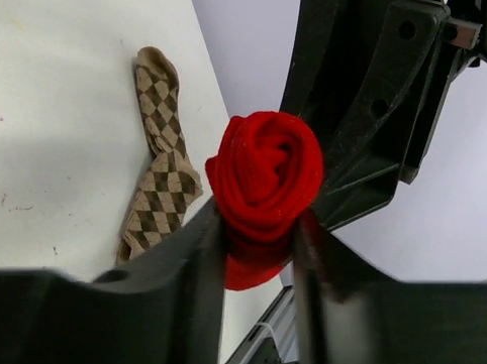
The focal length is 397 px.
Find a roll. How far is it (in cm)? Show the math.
Location: (264, 176)
Opposite edges: (217, 206), (319, 189)
Span in pixels = sqrt((319 - 217)**2 + (206 - 189)**2) = 103 px
Physical span ~ 3.1 cm
Depth = focal length * physical span / span in pixels = 397 * 3.1 / 103 = 11.9 cm
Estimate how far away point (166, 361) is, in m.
0.064
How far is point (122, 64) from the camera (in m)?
0.461
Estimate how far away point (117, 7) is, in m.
0.491
